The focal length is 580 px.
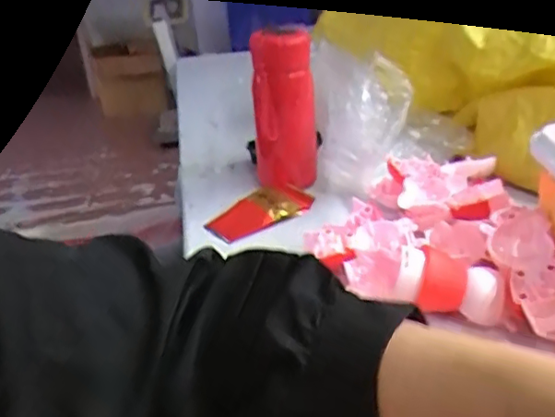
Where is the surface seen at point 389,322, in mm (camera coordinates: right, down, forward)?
(48, 48, 247)

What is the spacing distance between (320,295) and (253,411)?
0.06 m

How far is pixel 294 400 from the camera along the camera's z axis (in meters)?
0.24

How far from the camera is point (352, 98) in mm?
630

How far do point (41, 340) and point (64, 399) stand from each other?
2.9 centimetres

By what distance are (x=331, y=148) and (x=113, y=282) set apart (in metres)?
0.39

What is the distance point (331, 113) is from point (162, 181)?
2368 millimetres

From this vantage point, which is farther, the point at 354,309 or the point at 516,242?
the point at 516,242

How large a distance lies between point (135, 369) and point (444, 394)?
159 millimetres

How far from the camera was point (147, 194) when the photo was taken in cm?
284.8

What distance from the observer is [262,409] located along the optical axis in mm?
258

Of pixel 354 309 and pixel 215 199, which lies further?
pixel 215 199

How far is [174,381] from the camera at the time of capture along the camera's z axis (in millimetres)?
292

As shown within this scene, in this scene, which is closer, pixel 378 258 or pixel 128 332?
pixel 128 332

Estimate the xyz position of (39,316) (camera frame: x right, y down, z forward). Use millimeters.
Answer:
(-109, 49, 265)

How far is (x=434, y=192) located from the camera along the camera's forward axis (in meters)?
0.59

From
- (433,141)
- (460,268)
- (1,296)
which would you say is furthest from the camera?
(433,141)

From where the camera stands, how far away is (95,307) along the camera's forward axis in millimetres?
288

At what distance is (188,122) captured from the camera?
0.97 m

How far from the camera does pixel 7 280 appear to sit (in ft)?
0.85

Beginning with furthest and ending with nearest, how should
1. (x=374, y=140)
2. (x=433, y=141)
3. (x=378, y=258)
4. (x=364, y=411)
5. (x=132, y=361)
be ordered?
1. (x=433, y=141)
2. (x=374, y=140)
3. (x=378, y=258)
4. (x=132, y=361)
5. (x=364, y=411)

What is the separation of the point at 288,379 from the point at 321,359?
17mm

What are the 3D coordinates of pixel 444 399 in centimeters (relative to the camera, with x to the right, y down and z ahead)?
(5.6, 6.4, 19.6)
